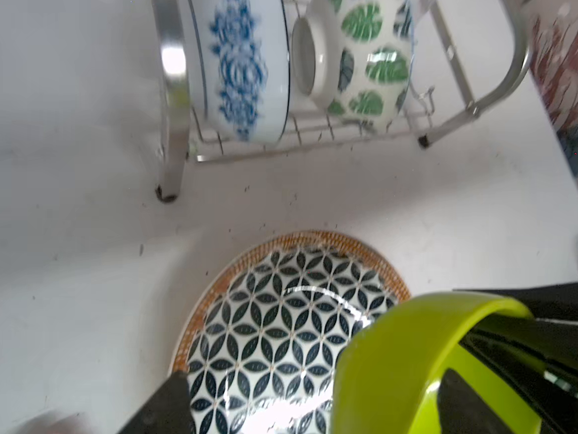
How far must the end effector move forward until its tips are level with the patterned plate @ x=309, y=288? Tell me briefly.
154 mm more.

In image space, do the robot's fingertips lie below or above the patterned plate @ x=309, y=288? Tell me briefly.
In the 2D image, the robot's fingertips are below the patterned plate @ x=309, y=288.

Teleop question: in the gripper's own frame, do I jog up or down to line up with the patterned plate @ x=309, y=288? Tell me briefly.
Move down.

